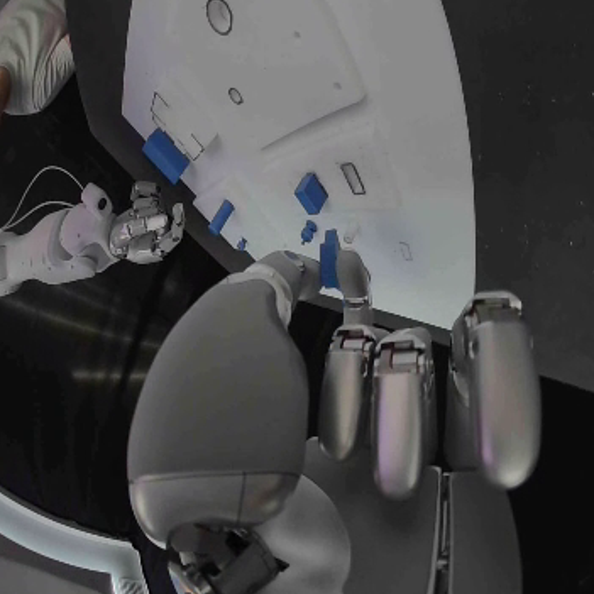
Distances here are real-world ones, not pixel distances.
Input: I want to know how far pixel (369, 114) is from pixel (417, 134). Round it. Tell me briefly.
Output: It's about 0.03 meters.
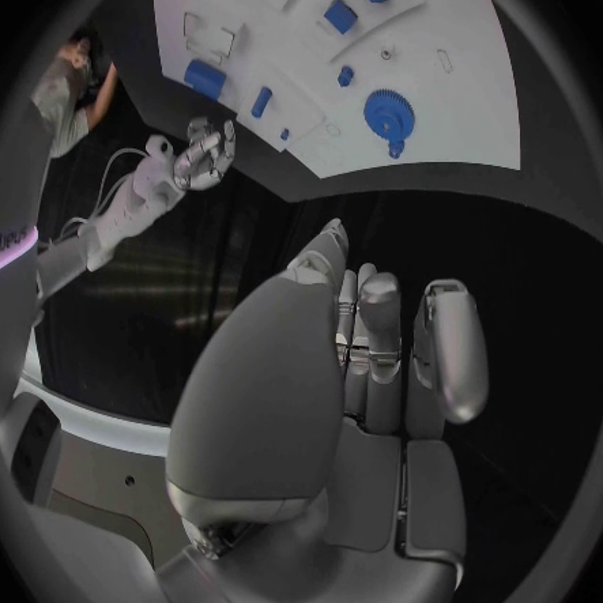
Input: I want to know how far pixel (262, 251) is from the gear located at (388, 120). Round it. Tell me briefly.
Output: It's about 1.02 meters.
